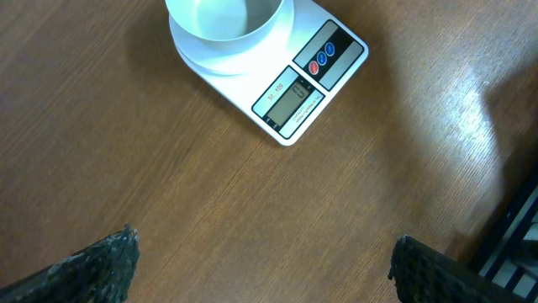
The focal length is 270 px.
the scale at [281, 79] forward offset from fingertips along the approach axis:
24.3 cm
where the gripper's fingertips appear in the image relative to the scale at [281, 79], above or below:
below
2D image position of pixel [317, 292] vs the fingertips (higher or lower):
lower
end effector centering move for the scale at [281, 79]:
right by 1.4 cm, up by 1.0 cm
